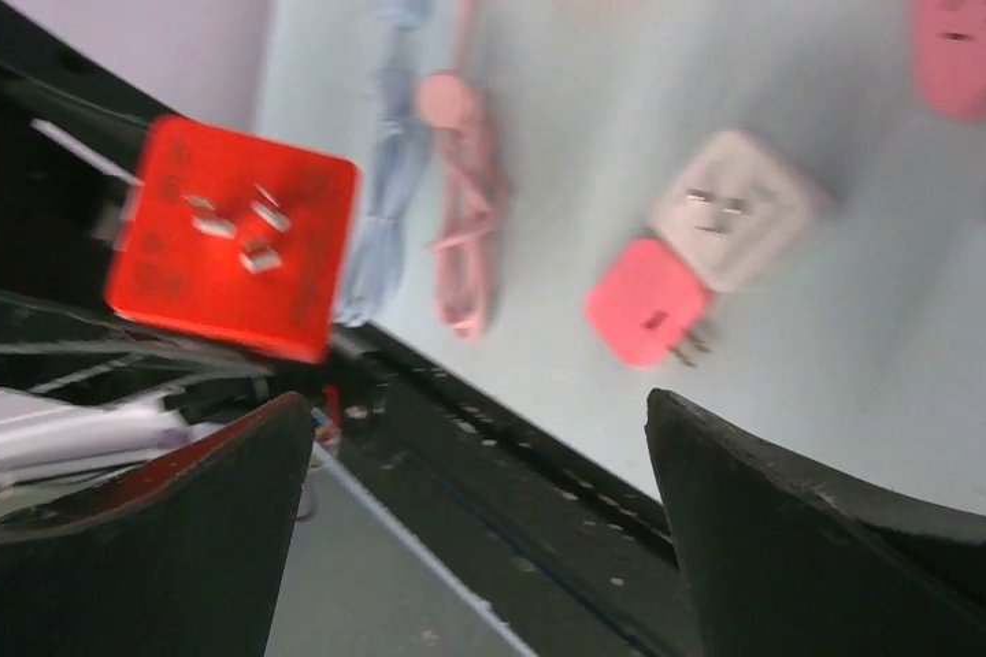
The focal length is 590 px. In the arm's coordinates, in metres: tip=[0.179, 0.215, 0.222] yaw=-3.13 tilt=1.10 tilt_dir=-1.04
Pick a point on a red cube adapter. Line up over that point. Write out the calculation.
Red cube adapter: at (222, 274)
Going straight down, the gripper lands at: (771, 365)
Gap right in the image ≈ -0.064 m
Gap up in the image ≈ 0.034 m
Image right, in the arm's axes = (cos(yaw), sin(yaw)) = (cos(-3.13), sin(-3.13)) = (-1.000, -0.012)
Image up, in the arm's axes = (-sin(yaw), cos(yaw)) = (0.012, -1.000)
Move = gap right · image right + gap up · image up = -0.064 · (-1.000, -0.012) + 0.034 · (0.012, -1.000) = (0.064, -0.033) m
New position = tip + move = (0.179, 0.215) + (0.064, -0.033) = (0.243, 0.182) m
Length of the move = √(0.064² + (-0.033)²) = 0.072 m
Lined up before the move (within 0.02 m)? 0.072 ≥ 0.02, so no
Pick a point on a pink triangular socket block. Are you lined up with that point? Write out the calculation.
Pink triangular socket block: at (985, 40)
Going straight down, the gripper lands at: (771, 365)
Gap right in the image ≈ 0.086 m
Gap up in the image ≈ 0.125 m
Image right, in the arm's axes = (cos(yaw), sin(yaw)) = (cos(-3.13), sin(-3.13)) = (-1.000, -0.012)
Image up, in the arm's axes = (-sin(yaw), cos(yaw)) = (0.012, -1.000)
Move = gap right · image right + gap up · image up = 0.086 · (-1.000, -0.012) + 0.125 · (0.012, -1.000) = (-0.084, -0.126) m
New position = tip + move = (0.179, 0.215) + (-0.084, -0.126) = (0.095, 0.089) m
Length of the move = √((-0.084)² + (-0.126)²) = 0.151 m
Lined up (within 0.02 m)? 0.151 ≥ 0.02, so no
